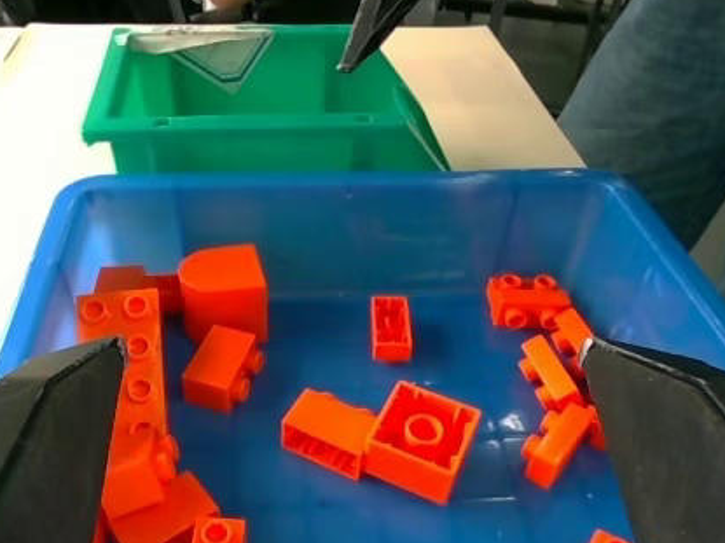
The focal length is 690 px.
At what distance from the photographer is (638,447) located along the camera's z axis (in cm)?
8.8

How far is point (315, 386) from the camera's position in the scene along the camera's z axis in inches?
10.59

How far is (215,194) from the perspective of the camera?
0.282 meters

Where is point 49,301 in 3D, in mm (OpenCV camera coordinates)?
(-105, 10, 222)

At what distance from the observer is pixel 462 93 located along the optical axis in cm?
54.0

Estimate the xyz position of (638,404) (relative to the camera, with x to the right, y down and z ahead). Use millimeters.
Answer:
(34, 17, 88)

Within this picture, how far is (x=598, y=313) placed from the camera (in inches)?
11.80

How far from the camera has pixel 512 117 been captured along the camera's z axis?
20.24 inches

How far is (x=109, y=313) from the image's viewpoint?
0.244 metres

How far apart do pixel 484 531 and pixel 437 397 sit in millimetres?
47

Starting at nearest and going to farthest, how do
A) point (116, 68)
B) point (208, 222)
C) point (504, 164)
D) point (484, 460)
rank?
point (484, 460) → point (208, 222) → point (116, 68) → point (504, 164)

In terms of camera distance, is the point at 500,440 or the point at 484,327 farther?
the point at 484,327

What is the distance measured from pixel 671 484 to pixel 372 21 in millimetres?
225

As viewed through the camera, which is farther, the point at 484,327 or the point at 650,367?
the point at 484,327

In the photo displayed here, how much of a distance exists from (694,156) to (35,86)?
0.546 meters

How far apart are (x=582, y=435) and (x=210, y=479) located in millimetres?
133

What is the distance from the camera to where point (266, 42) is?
0.382m

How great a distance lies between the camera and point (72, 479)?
76 mm

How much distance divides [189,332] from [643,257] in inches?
7.14

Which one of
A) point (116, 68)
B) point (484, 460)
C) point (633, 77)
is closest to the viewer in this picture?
point (484, 460)

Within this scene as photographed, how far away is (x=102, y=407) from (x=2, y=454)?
0.086 ft

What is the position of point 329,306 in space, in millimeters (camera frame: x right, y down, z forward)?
(-15, 16, 307)

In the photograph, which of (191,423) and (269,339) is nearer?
(191,423)
